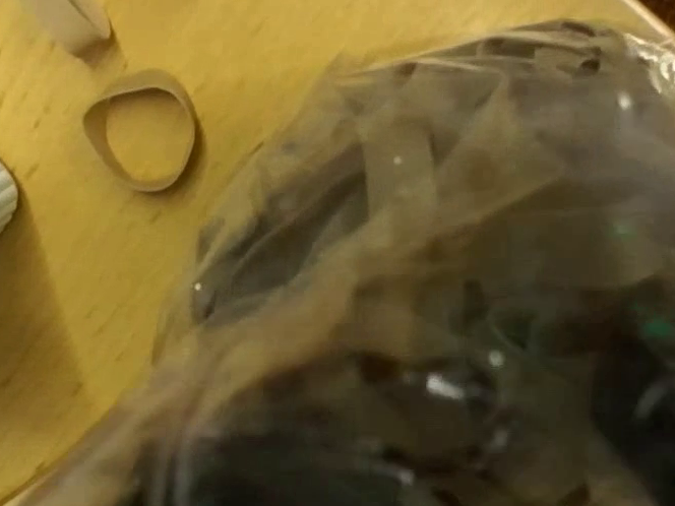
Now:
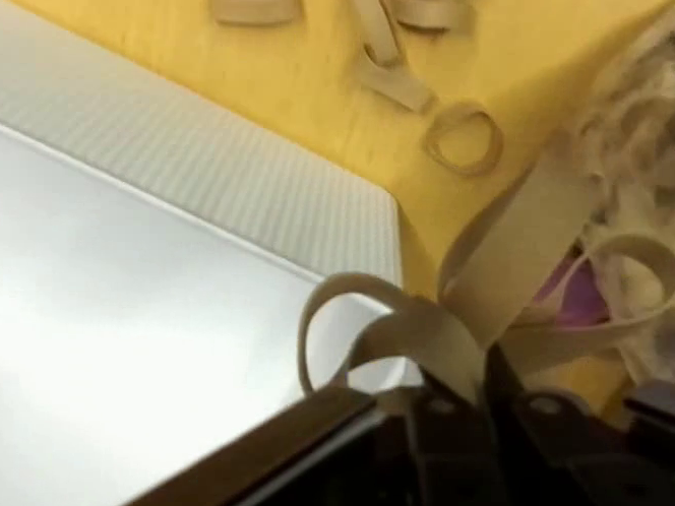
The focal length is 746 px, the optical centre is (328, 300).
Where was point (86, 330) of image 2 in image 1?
out of view
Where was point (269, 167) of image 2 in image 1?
out of view
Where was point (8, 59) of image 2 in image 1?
out of view
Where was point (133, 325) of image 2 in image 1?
out of view
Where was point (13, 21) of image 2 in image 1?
out of view
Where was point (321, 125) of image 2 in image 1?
out of view
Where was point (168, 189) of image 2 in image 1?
out of view
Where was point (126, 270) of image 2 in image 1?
out of view
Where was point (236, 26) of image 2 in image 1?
out of view
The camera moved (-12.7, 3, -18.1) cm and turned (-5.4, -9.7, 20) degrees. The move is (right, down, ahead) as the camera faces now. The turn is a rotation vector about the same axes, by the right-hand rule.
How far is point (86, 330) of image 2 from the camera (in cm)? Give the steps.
Match in image 1: out of view, so can't triangulate
Depth ≈ 58.5 cm
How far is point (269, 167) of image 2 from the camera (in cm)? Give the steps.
Match in image 1: out of view, so can't triangulate
Depth ≈ 43.1 cm
